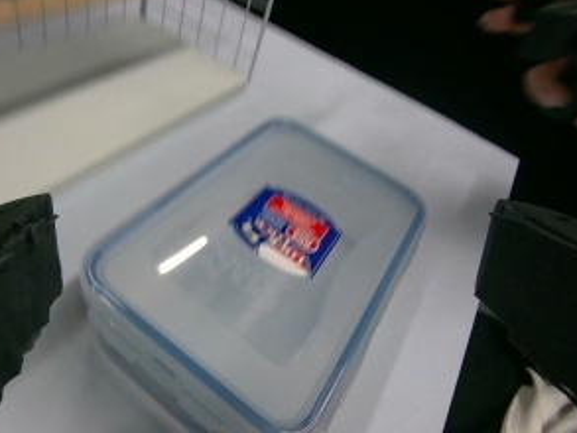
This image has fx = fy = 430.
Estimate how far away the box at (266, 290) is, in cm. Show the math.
Actual size ≈ 12.8 cm
Endpoints: (135, 215), (367, 349)
Apparent size = sqrt((367 - 135)^2 + (349 - 215)^2) = 268 px
Depth = focal length * actual size / apparent size = 430 * 12.8 / 268 = 20.5 cm
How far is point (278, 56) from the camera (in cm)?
52.8
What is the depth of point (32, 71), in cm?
36.8
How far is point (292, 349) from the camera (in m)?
0.186
